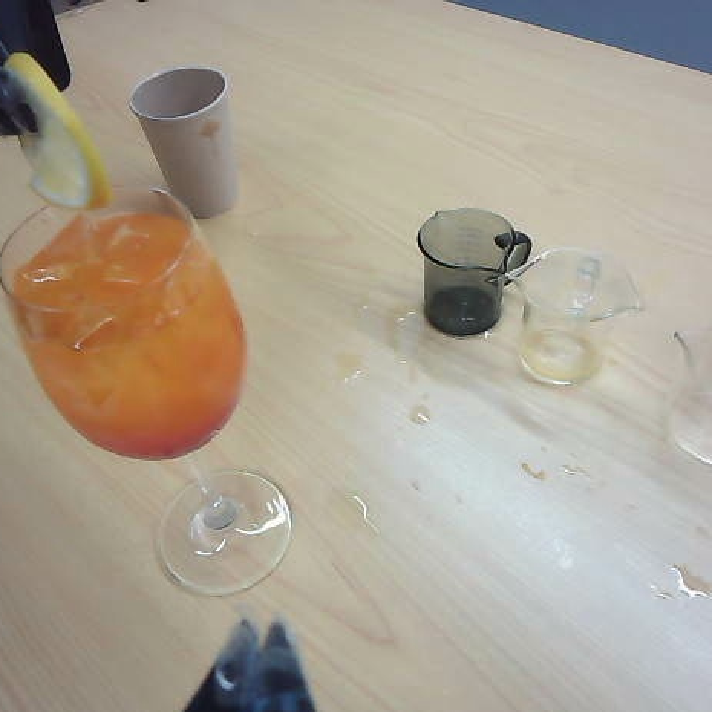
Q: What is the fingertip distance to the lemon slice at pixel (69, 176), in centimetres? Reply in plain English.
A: The gap between the jaw tips and the lemon slice at pixel (69, 176) is about 18.3 cm.
